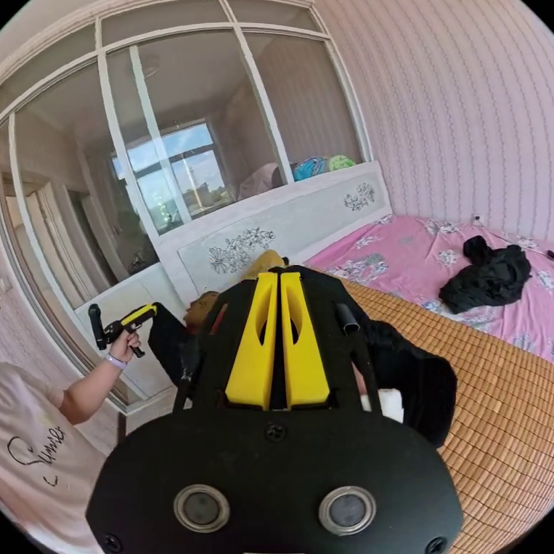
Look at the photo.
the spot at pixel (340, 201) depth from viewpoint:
1.38 meters.
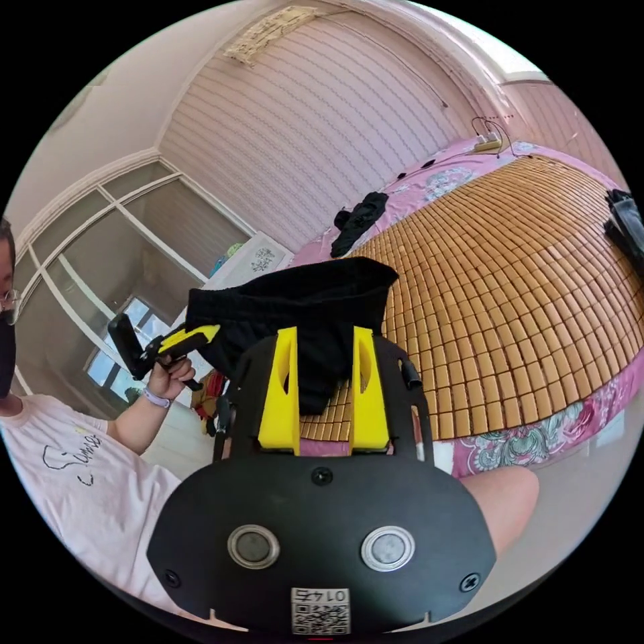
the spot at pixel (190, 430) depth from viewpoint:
0.99 meters.
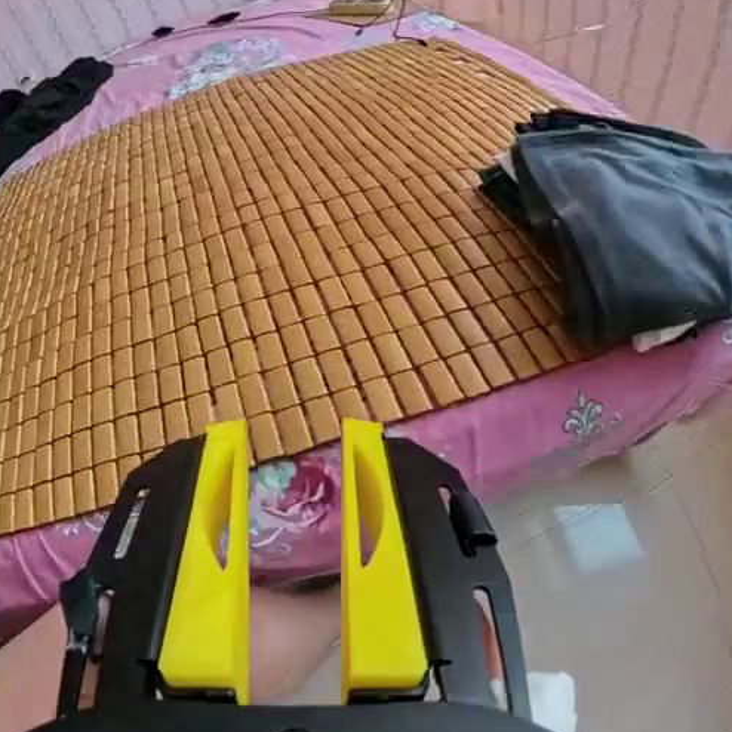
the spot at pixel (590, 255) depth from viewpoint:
0.30 meters.
